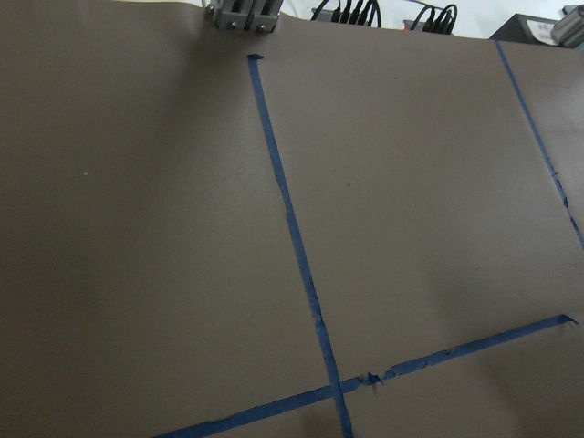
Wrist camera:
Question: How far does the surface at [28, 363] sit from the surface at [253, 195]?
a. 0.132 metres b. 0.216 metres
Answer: b.

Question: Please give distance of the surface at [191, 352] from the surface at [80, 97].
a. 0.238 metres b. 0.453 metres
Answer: a.

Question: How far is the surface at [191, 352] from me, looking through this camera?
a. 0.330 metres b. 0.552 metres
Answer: a.

